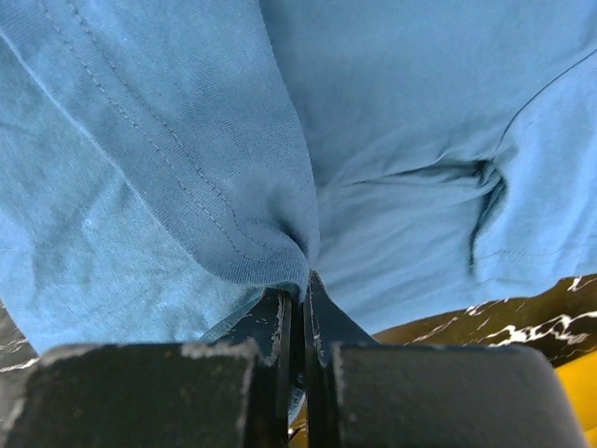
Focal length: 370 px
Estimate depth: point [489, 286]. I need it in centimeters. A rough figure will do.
23cm
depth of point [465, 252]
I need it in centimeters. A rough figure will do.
22cm
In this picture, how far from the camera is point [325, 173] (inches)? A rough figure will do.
7in
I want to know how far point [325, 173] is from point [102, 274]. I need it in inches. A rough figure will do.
4in
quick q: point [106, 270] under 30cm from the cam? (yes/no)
yes
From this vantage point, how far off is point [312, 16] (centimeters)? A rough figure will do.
14cm
